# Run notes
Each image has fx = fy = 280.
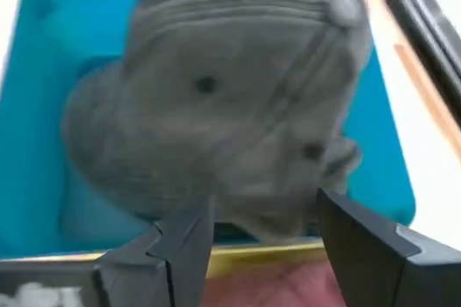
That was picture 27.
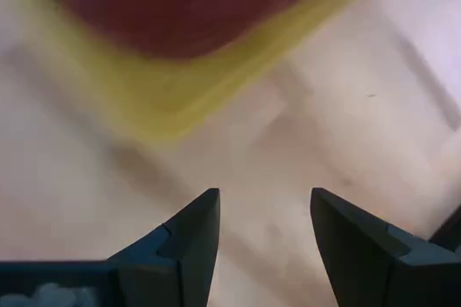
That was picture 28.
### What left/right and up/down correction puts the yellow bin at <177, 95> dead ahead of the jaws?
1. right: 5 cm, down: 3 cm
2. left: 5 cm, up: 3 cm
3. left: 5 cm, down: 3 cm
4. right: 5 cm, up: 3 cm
2

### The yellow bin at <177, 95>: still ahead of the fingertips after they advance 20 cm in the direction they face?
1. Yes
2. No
2

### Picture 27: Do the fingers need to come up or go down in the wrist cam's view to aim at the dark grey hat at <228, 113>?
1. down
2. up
2

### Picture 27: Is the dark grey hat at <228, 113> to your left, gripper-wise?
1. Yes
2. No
1

